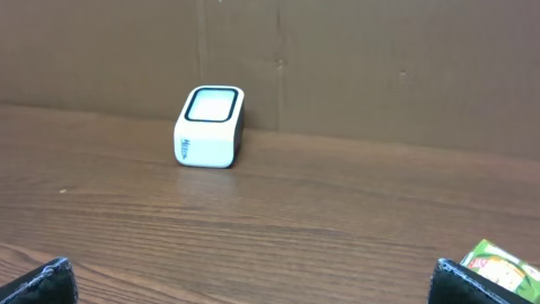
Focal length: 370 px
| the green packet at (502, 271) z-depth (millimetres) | 289 |
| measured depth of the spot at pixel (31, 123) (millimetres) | 704 |
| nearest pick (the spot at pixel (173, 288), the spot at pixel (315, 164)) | spot at pixel (173, 288) |
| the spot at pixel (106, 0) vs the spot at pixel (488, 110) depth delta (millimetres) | 92 |
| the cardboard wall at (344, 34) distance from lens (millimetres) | 568 |
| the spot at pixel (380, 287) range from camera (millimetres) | 335 |
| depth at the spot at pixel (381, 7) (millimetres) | 539 |
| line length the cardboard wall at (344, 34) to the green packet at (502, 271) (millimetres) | 396 |
